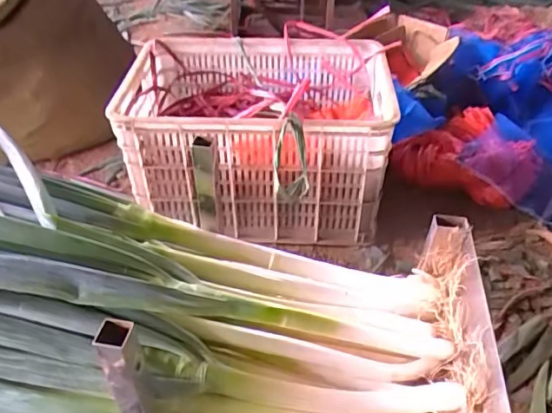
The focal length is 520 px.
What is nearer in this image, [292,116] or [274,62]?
[292,116]

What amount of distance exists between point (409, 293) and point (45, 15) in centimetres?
113.6

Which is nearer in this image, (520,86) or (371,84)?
(371,84)

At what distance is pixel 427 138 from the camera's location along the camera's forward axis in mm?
1157

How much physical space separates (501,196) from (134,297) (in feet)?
2.886

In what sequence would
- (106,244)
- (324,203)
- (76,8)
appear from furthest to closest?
(76,8) > (324,203) > (106,244)

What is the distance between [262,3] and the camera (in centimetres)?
178.8

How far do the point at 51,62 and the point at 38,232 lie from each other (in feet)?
3.049

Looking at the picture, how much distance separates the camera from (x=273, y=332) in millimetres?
569

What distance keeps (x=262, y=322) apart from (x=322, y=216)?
1.545 ft

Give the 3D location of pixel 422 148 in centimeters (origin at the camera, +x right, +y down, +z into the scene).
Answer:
(33.2, -13.1, 116.4)

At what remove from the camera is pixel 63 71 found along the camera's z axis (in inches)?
50.94

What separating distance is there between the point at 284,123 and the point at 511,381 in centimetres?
55.8

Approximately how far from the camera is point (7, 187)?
0.625 meters

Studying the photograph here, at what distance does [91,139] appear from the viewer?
132.3 cm

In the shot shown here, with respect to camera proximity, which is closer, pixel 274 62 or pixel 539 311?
pixel 539 311

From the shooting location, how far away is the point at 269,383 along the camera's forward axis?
540 millimetres

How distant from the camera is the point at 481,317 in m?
0.590

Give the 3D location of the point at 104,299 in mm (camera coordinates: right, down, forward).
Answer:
(-162, 89, 489)

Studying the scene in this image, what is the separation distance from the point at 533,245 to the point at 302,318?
2.289 ft

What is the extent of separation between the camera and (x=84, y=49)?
1.277 meters

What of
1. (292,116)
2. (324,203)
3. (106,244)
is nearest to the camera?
(106,244)

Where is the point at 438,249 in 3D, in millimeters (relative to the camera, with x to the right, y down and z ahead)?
(201, 53, 638)
